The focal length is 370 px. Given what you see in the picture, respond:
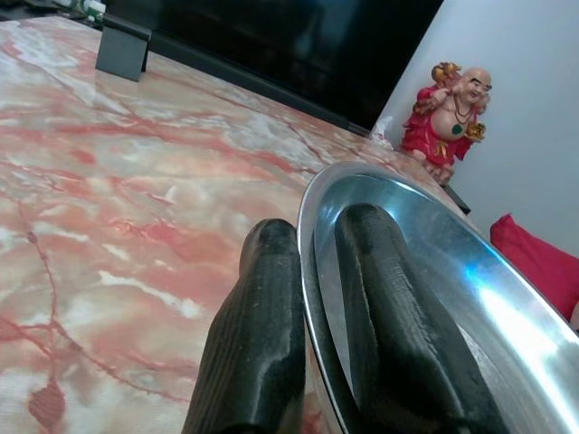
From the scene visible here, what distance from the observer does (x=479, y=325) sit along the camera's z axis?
0.203m

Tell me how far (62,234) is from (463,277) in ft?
0.894

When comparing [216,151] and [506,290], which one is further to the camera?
[216,151]

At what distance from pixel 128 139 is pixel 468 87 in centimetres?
134.4

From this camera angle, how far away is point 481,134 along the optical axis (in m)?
1.428

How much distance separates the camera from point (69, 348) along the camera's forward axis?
0.198m

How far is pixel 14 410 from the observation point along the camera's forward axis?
16.7 centimetres

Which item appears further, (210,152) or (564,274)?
(564,274)

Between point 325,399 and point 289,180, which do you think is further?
point 289,180

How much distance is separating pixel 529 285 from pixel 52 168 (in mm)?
374

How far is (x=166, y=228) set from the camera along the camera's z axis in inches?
12.30

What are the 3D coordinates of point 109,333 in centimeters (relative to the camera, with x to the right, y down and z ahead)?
(-10.9, 6.9, 21.5)

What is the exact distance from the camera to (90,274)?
0.796ft

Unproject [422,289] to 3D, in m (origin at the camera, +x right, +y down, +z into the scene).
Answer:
(0.023, 0.013, 0.065)

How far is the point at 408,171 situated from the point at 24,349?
765 millimetres

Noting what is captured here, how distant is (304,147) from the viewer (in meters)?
0.643

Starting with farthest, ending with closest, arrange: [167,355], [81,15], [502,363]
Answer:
[81,15] > [167,355] > [502,363]

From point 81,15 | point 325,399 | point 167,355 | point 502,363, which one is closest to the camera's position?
point 325,399

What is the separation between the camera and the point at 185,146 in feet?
1.492

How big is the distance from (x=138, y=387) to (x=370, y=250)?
17.8 cm

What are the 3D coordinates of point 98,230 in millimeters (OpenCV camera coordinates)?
(-150, 10, 279)

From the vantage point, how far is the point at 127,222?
29.8 centimetres

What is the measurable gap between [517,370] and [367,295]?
0.574 ft
